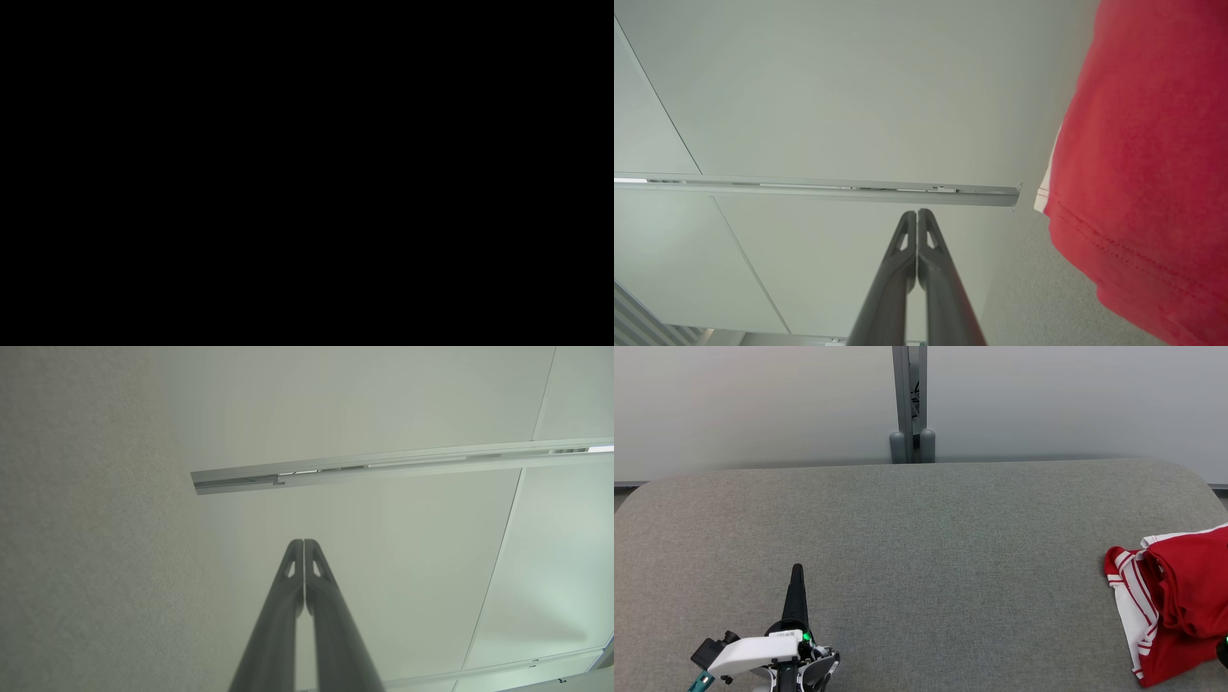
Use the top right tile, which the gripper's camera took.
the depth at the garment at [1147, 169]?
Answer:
104 mm or so.
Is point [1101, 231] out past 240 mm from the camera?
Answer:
No.
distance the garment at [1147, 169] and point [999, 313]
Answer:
It's about 469 mm.
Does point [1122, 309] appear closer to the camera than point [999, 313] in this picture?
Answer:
Yes.
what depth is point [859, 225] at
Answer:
Estimated at 870 mm.
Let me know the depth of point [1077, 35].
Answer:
Close to 305 mm.
